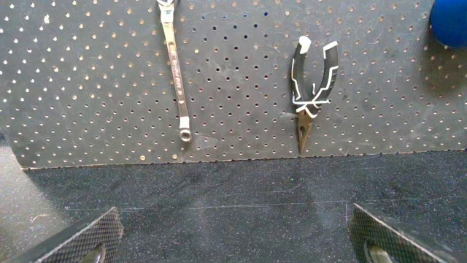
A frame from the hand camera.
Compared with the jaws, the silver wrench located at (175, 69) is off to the left.
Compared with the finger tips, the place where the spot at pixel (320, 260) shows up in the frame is lower.
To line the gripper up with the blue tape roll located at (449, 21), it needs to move 24.5 cm to the right.
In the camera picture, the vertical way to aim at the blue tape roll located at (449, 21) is up.
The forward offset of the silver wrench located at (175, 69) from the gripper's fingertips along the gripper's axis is 23.4 cm.
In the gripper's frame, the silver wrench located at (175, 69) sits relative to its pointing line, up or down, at 1.0 cm up.
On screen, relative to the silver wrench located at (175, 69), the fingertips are lower.
